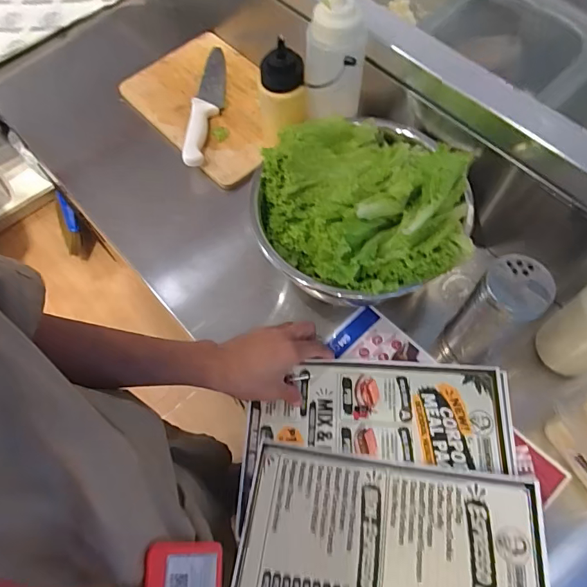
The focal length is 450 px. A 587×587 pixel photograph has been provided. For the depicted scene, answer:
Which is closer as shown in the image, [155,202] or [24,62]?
[24,62]

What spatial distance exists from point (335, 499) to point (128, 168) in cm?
191.6

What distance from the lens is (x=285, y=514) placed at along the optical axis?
0.470 metres

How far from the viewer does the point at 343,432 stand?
515 millimetres

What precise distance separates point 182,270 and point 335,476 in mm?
1862

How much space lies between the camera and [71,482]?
24.8 cm

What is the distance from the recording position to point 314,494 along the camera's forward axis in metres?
0.482

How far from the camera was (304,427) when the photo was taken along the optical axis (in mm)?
519

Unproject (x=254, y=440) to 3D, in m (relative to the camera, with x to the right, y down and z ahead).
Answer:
(-0.046, 0.173, 0.513)

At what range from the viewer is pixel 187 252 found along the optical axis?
2.223m

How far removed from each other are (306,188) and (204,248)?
172.6 cm

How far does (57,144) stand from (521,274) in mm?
2031

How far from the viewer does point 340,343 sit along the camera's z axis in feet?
1.860

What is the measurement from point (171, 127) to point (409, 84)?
0.380 m

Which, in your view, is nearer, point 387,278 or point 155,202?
point 387,278

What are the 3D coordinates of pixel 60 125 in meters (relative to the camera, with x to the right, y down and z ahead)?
(-0.972, -0.693, 1.891)

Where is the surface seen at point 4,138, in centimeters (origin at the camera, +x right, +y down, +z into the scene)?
(-105.0, -55.7, 164.3)

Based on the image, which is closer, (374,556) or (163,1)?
(374,556)

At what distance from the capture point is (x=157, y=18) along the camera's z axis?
3.210 feet

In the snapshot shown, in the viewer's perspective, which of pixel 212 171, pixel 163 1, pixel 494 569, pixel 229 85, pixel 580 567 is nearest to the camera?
pixel 494 569

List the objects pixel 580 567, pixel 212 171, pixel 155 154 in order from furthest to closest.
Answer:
1. pixel 155 154
2. pixel 212 171
3. pixel 580 567

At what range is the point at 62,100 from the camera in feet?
6.039

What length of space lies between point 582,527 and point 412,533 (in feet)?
0.678
